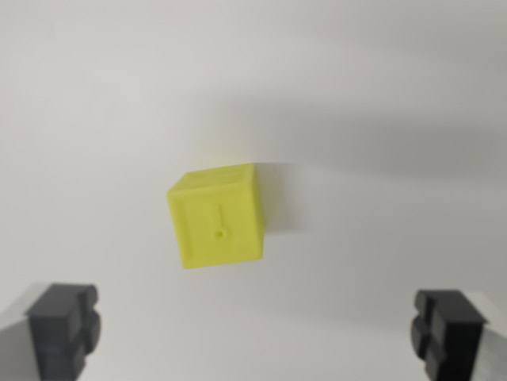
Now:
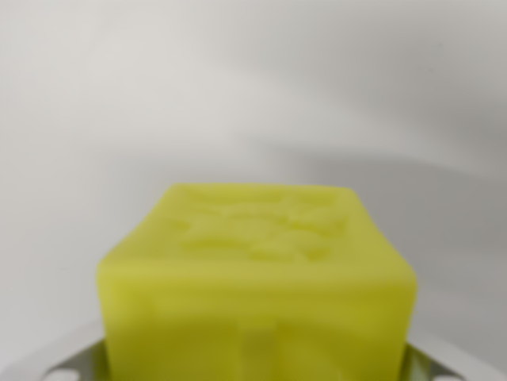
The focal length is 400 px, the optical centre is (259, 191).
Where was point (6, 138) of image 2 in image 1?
[63, 192]
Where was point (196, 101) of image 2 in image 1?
[172, 149]
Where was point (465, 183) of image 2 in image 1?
[353, 169]
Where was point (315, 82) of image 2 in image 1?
[243, 124]
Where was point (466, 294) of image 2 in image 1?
[374, 241]
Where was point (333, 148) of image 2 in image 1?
[264, 161]
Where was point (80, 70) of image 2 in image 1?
[100, 143]
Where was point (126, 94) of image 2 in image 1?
[130, 152]
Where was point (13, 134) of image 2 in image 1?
[67, 189]
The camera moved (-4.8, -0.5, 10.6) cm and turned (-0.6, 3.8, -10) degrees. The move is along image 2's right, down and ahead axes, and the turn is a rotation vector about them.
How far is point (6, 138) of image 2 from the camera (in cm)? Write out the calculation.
Match in image 1: (63, 192)
Lens distortion: small
Without the rotation = (63, 192) rotated by (0.6, -3.8, 10) degrees = (32, 150)
Shift in x = 32 − 6 = 26 px
Pixels from centre = 32 − 259 = -227 px
Depth = (focal length × move right − pixels from centre × move ahead) ÷ shift = (400 × (-4.8) − (-227) × 10.6) ÷ 26 = (-1920 − (-2406.2)) ÷ 26 = 486.2 ÷ 26 = 18.7 cm
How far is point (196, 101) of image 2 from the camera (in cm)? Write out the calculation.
Match in image 1: (172, 149)
Lens distortion: small
Without the rotation = (172, 149) rotated by (0.6, -3.8, 10) degrees = (153, 127)
Shift in x = 153 − 196 = -43 px
Pixels from centre = 153 − 259 = -106 px
Depth = (focal length × move right − pixels from centre × move ahead) ÷ shift = (400 × (-4.8) − (-106) × 10.6) ÷ (-43) = (-1920 − (-1123.6)) ÷ (-43) = -796.4 ÷ (-43) = 18.5 cm
